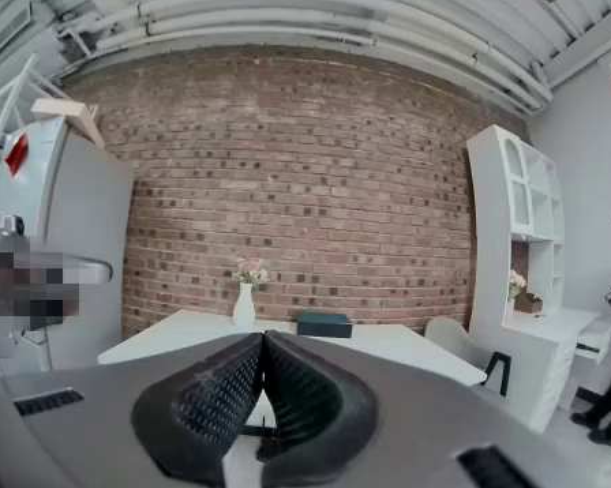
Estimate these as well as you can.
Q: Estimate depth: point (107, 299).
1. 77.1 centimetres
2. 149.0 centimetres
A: 1
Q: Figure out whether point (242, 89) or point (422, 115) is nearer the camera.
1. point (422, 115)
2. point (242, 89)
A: 2
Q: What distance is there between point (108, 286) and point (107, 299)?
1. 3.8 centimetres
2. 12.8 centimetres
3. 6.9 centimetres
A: 3
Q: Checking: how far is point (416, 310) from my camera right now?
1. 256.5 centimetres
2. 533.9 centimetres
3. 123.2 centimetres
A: 3
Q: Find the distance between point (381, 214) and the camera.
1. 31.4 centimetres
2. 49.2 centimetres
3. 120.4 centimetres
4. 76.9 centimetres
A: 3
